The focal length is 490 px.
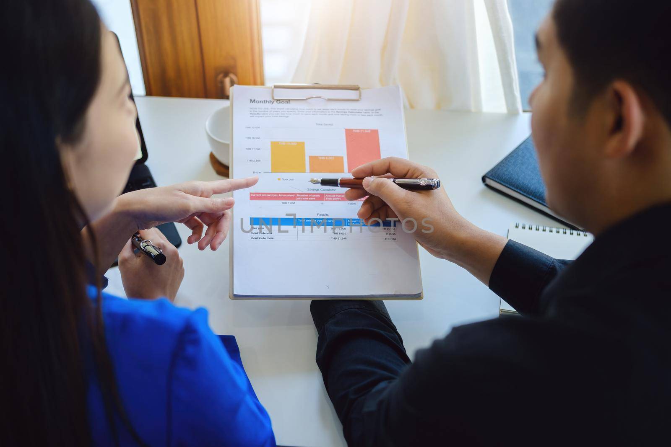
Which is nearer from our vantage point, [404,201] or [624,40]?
[624,40]

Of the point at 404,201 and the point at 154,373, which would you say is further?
the point at 404,201

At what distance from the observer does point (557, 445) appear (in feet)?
1.39

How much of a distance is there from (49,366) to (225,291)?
0.36 metres

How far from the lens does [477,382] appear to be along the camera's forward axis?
0.43 metres

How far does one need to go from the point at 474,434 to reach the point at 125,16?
4.06 ft

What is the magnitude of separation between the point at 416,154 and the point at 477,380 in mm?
654

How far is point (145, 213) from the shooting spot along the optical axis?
2.41ft

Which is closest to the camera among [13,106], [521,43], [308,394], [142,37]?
[13,106]

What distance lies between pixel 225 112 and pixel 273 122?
0.55ft

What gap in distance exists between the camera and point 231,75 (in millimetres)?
1137

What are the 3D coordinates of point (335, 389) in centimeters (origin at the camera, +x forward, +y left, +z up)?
(63, 0, -22)

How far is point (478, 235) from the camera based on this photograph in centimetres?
77

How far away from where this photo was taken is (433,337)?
0.75m

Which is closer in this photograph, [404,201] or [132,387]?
[132,387]

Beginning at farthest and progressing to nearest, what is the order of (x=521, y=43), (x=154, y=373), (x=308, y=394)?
(x=521, y=43) → (x=308, y=394) → (x=154, y=373)

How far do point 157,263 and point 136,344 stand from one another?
253 millimetres

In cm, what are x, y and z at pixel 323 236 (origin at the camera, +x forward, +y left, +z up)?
(78, 2, -2)

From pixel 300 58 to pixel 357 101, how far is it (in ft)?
0.91

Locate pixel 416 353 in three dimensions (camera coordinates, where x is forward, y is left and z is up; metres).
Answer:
(0.50, -0.08, -0.14)

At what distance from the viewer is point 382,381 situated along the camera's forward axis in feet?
1.99

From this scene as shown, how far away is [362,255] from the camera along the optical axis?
771 millimetres

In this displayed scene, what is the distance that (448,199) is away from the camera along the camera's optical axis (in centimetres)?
81
